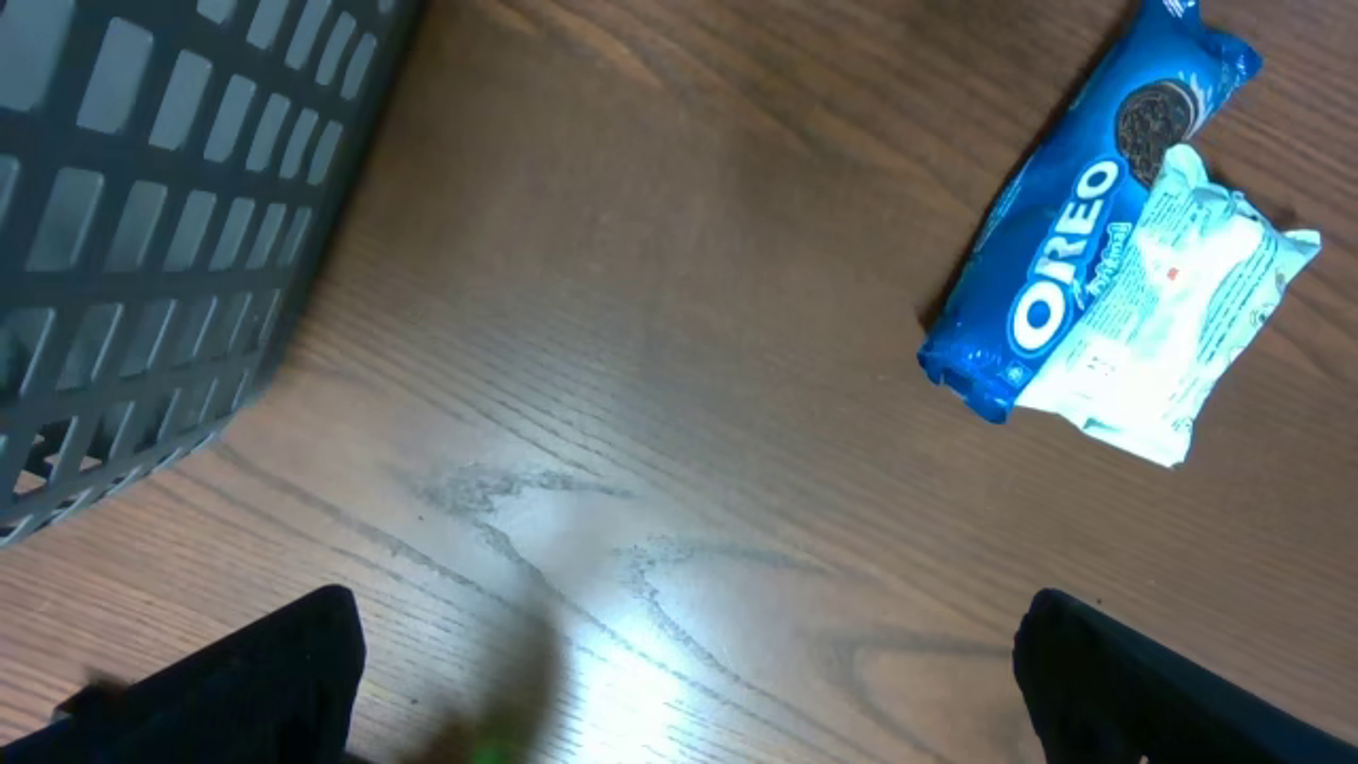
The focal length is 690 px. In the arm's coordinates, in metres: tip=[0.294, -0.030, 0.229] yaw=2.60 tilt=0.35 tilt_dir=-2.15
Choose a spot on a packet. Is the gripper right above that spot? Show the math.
Packet: at (1053, 236)
Spot straight below the gripper: (673, 401)
Error right in the image ≈ 0.160 m
Error up in the image ≈ 0.078 m
Image right, in the arm's axes = (cos(yaw), sin(yaw)) = (cos(2.60), sin(2.60)) = (-0.857, 0.516)
Image up, in the arm's axes = (-sin(yaw), cos(yaw)) = (-0.516, -0.857)
Move = error right * image right + error up * image up = 0.160 * (-0.857, 0.516) + 0.078 * (-0.516, -0.857) = (-0.177, 0.016) m
Target = tip + move = (0.294, -0.030) + (-0.177, 0.016) = (0.117, -0.014) m
Length of the move = sqrt((-0.177)^2 + 0.016^2) = 0.178 m
Lined up (within 0.02 m)? 0.178 >= 0.02, so no
